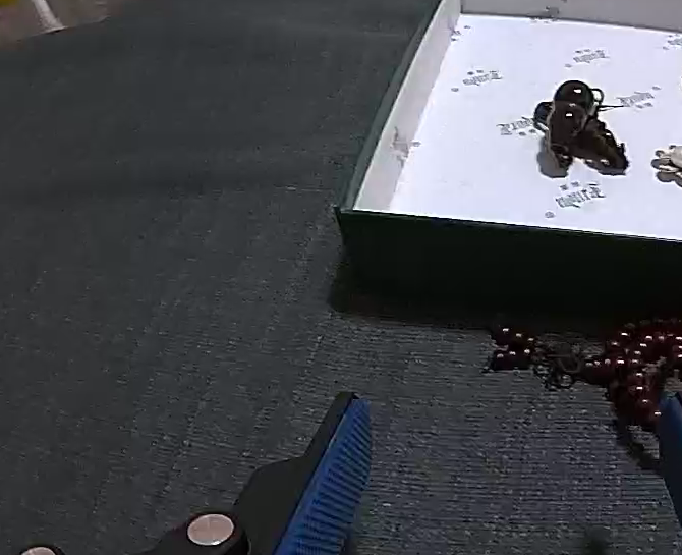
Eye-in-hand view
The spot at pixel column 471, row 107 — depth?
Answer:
261mm
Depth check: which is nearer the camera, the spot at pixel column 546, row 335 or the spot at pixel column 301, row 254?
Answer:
The spot at pixel column 546, row 335
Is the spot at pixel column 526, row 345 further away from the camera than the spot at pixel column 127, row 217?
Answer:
No
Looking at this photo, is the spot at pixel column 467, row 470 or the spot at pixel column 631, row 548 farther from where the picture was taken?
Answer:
The spot at pixel column 467, row 470
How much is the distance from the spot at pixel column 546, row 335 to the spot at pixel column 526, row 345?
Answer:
7mm
